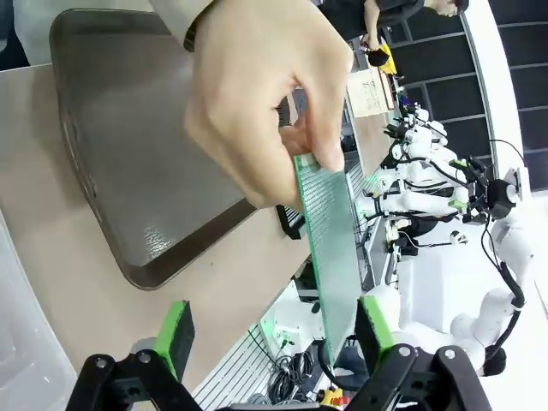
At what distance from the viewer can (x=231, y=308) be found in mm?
618

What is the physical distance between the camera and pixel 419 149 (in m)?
1.80

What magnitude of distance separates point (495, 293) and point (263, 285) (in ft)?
2.02

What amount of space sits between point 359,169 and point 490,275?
5.731 feet

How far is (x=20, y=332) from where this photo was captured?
25.7 cm

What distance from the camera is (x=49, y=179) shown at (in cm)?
32.9

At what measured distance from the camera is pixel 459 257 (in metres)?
2.71

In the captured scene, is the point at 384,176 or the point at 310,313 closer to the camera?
the point at 310,313

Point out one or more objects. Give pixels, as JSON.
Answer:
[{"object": "held board", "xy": [330, 248]}]

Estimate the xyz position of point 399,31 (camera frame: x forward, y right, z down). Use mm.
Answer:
(3797, 1856, -2650)

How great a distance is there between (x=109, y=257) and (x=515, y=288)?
81.8 cm

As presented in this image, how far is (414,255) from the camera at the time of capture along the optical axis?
2916 mm

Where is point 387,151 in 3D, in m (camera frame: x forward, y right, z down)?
(2.165, 0.838, -0.427)

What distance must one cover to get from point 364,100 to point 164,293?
1.60 metres

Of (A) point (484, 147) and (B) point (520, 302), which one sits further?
(A) point (484, 147)

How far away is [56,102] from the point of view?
1.107ft

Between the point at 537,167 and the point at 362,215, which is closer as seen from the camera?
the point at 362,215

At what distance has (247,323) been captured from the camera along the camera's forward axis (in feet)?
2.16
